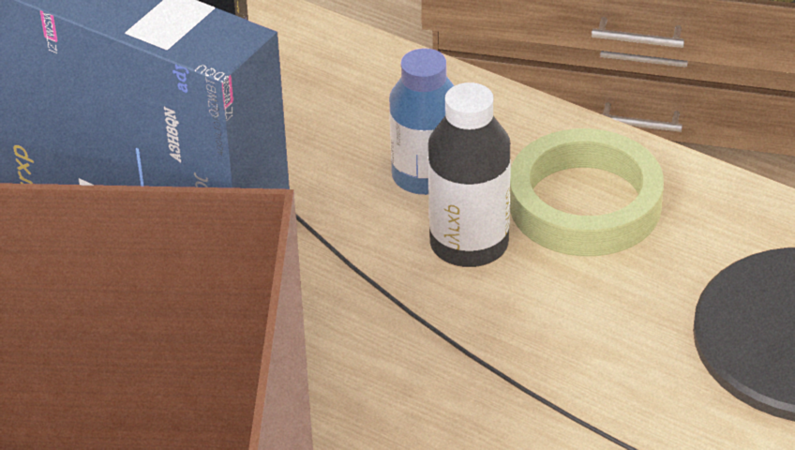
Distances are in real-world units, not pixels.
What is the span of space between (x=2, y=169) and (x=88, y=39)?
0.504 ft

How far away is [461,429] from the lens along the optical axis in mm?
1282

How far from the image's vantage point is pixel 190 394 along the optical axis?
122.1 centimetres

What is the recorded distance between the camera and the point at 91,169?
3.908ft

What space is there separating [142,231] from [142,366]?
0.106m

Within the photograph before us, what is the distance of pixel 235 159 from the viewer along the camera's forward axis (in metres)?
1.121

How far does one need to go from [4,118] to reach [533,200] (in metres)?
0.370

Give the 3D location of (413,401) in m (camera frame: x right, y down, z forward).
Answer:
(0.010, 0.109, 1.300)

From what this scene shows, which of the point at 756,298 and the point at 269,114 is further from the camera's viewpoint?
the point at 756,298

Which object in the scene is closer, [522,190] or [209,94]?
[209,94]

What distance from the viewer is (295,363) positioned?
1.144 meters

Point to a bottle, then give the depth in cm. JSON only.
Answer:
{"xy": [416, 116], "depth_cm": 139.6}

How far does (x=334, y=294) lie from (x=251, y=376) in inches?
6.80

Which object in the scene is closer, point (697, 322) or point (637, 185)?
point (697, 322)

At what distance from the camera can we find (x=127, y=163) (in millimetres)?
1168

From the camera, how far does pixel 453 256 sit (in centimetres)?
138.4

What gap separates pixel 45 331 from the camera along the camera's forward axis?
119.3 centimetres

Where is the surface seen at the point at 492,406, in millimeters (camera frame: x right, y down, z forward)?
(58, 111, 1295)
